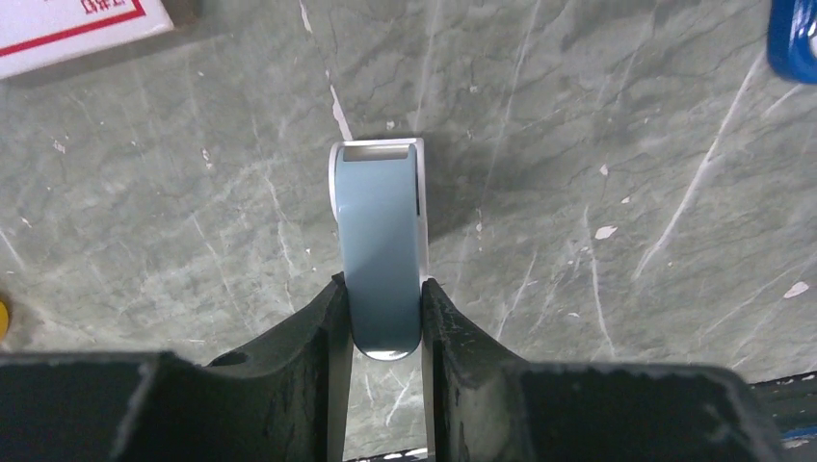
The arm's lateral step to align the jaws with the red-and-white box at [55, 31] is 8.2 cm to the left.
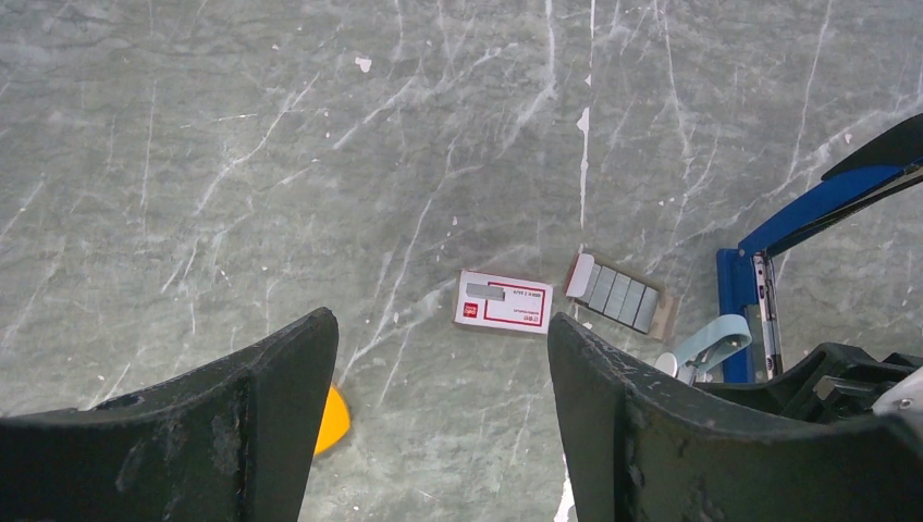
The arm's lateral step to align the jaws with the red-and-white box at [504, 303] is 3.6 cm to the right.
